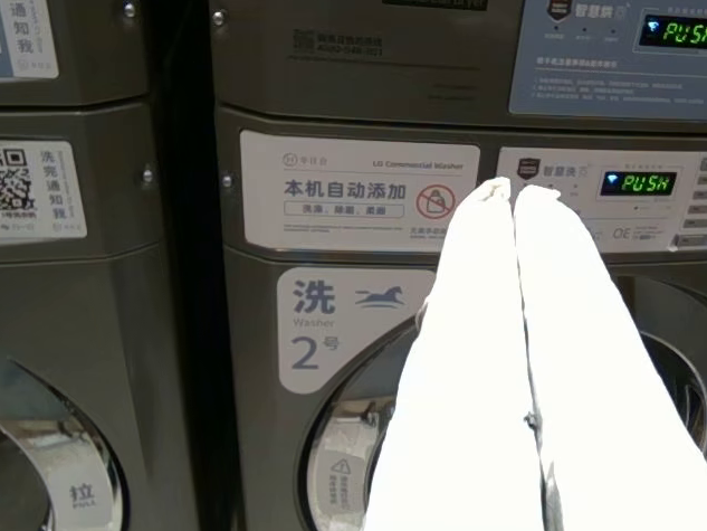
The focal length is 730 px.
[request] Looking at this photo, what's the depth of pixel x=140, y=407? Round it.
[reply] That's 0.76 m.
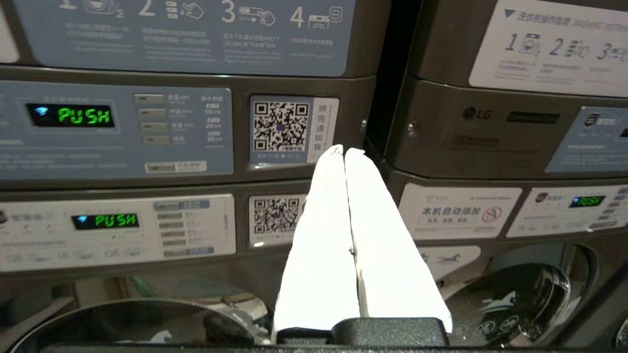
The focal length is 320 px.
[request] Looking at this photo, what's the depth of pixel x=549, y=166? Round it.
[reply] That's 0.47 m.
